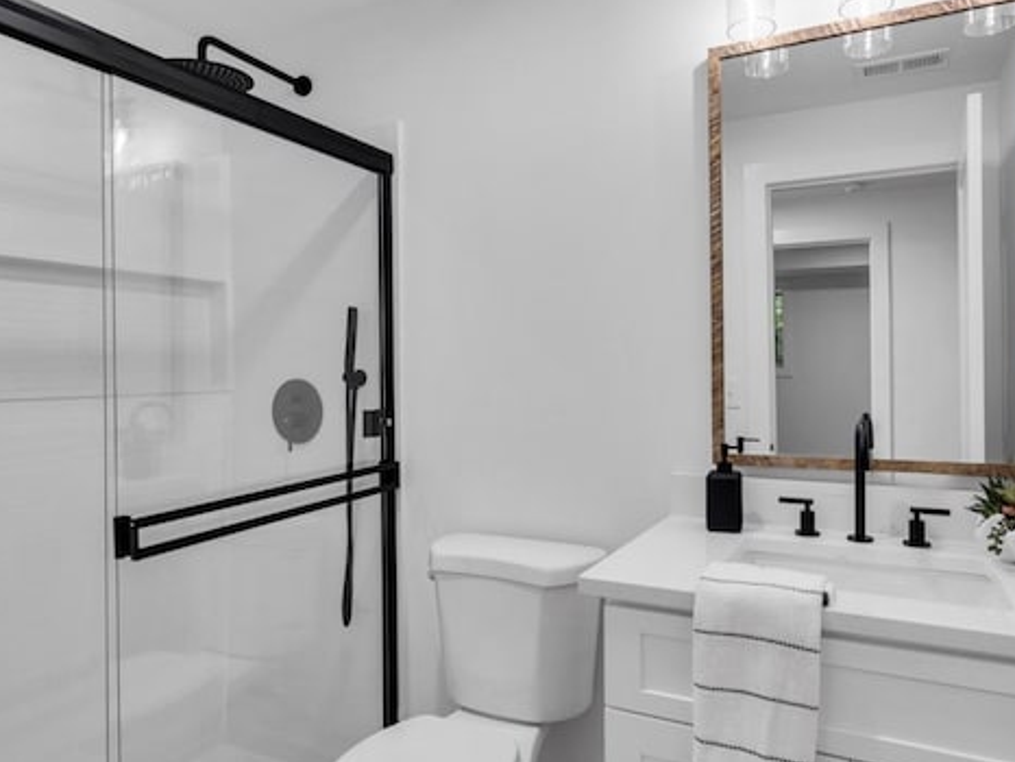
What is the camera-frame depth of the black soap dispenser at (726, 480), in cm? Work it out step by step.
Opposite edges: (724, 442), (724, 533)
True span parallel to the image plane ≈ 20.3 cm
Span in pixels = 533 - 442 = 91 px
Focal length ≈ 710 px
Depth = focal length × true span / span in pixels = 710 × 20.3 / 91 = 158.4 cm
